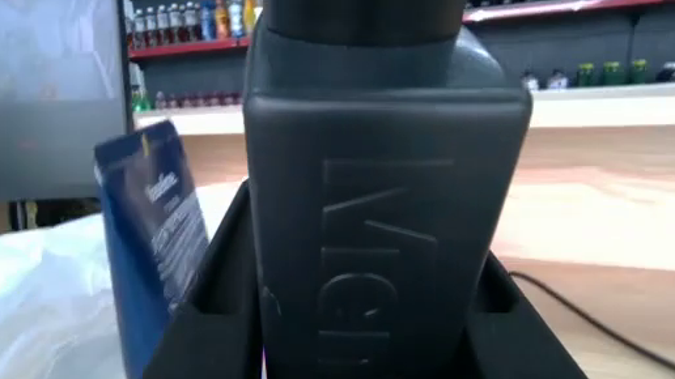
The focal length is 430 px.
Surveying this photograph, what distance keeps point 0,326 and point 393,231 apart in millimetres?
187

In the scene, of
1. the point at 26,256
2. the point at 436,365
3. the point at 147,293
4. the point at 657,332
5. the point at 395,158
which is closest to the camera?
the point at 395,158

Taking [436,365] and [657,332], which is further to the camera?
[657,332]

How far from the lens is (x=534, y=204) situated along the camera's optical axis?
450mm

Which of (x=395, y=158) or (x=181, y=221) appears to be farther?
(x=181, y=221)

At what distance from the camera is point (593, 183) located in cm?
43.0

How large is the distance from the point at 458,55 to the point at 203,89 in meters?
1.952

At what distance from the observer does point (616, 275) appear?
45.2 cm

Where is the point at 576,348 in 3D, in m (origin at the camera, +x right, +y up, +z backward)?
(0.185, -0.124, -0.341)

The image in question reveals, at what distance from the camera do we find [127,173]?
0.425ft

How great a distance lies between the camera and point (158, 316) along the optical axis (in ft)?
0.458

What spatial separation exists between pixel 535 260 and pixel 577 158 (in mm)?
114

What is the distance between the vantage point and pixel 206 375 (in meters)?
0.066

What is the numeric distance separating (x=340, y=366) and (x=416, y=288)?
2.3 cm

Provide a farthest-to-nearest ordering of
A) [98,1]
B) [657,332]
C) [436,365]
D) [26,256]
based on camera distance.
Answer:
1. [98,1]
2. [657,332]
3. [26,256]
4. [436,365]

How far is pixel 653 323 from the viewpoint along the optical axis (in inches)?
14.65

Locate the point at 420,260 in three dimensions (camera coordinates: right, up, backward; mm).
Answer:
(13, -11, -67)

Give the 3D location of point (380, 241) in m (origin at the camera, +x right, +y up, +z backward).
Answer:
(0.006, -0.008, -0.064)

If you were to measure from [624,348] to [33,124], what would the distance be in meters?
0.591

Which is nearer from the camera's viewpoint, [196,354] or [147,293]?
[196,354]

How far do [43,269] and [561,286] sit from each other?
0.433 meters

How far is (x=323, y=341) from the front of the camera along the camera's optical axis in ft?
0.248

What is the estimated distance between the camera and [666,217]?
1.382 ft
